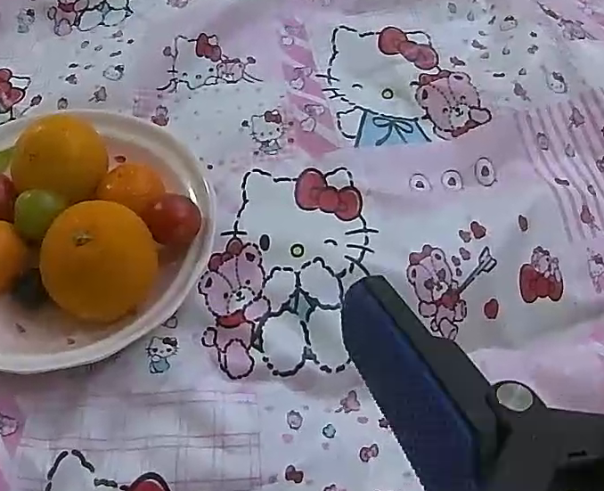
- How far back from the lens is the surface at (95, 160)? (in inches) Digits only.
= 12.1
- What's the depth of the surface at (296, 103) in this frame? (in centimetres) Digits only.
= 38.3
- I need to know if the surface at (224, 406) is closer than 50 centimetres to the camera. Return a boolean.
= True
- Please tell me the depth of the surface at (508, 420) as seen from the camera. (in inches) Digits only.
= 3.1
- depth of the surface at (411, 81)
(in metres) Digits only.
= 0.387
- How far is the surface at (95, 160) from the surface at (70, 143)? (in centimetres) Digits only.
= 1.9
